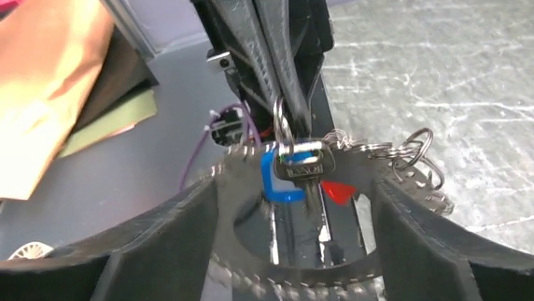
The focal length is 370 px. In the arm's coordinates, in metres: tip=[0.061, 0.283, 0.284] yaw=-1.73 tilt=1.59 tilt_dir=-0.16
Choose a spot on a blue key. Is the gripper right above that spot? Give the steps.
Blue key: at (281, 192)
Where the gripper would land: (293, 187)
Offset right in the image ≈ -0.005 m
Offset up in the image ≈ -0.002 m
Image right, in the arm's axes = (cos(yaw), sin(yaw)) = (cos(-1.73), sin(-1.73)) = (-0.159, -0.987)
Image up, in the arm's axes = (-sin(yaw), cos(yaw)) = (0.987, -0.159)
Move = offset right × image right + offset up × image up = -0.005 × (-0.159, -0.987) + (-0.002) × (0.987, -0.159) = (-0.001, 0.005) m
Goal = tip + move = (0.061, 0.283) + (-0.001, 0.005) = (0.060, 0.288) m
Length of the move = √((-0.001)² + 0.005²) = 0.005 m
Lined up (within 0.02 m)? 0.005 < 0.02, so yes
